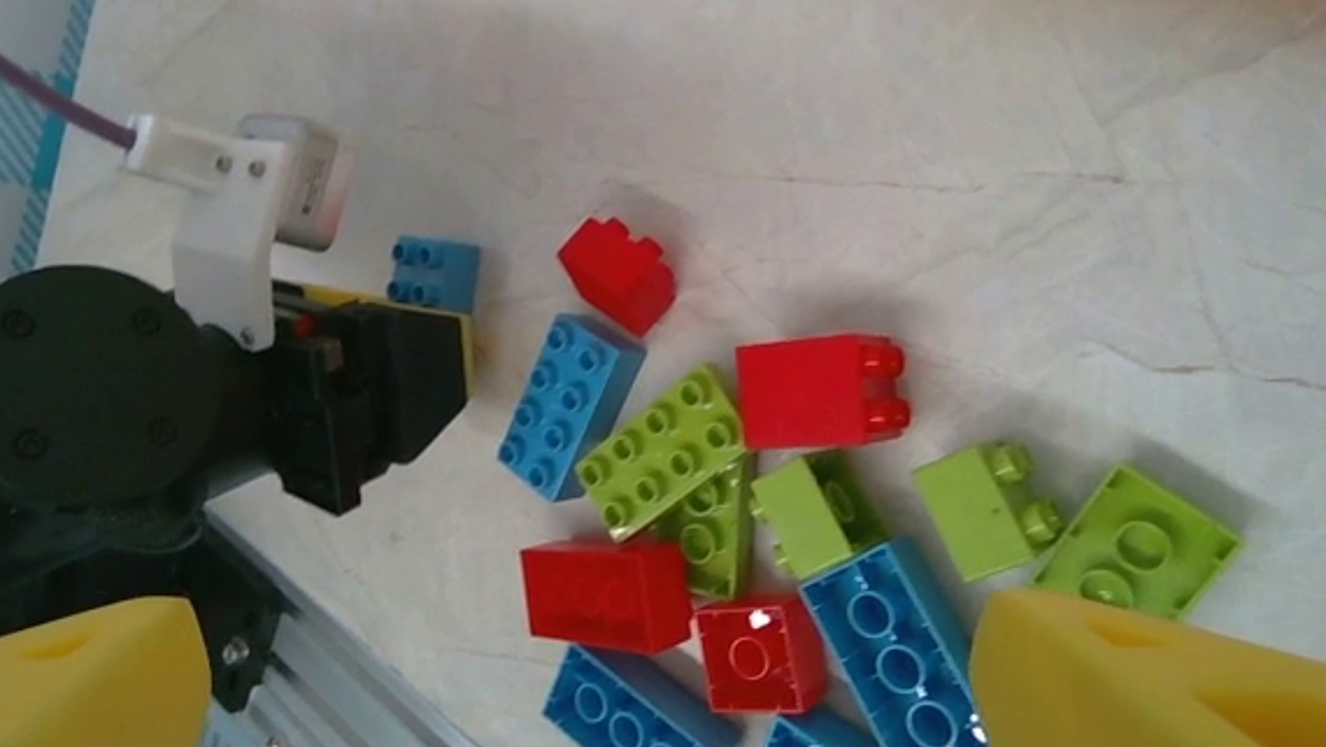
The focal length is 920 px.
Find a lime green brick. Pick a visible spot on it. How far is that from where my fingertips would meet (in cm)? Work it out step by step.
Where the fingertips would meet: pixel (585, 641), depth ≈ 9.3 cm
Lime green brick: pixel (682, 443), depth ≈ 29.9 cm
Forward = object depth − fingertip depth = 29.9 − 9.3 = 20.6 cm
Right of the fingertips ≈ 3.5 cm
Down from the fingertips ≈ 1.3 cm
Total distance = √(forward² + right² + down²) = √(20.6² + 3.5² + 1.3²) = 20.9 cm
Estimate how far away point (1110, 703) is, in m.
0.070
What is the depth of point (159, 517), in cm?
25.4
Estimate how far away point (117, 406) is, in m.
0.207
